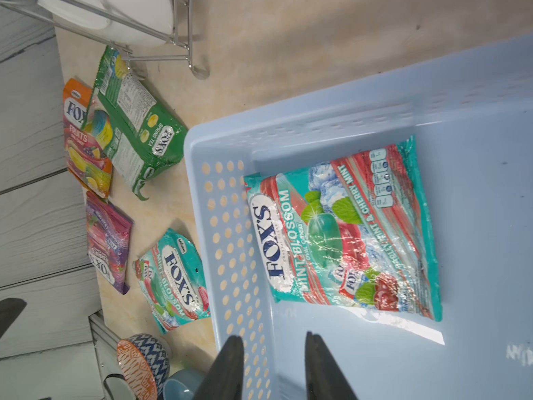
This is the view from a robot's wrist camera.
| required vertical end effector shift to the basket at x=502, y=107, wrist frame | 77 mm up |
| the basket at x=502, y=107 sideways correction | 140 mm right |
| tool tip to the basket at x=502, y=107 along axis | 92 mm |
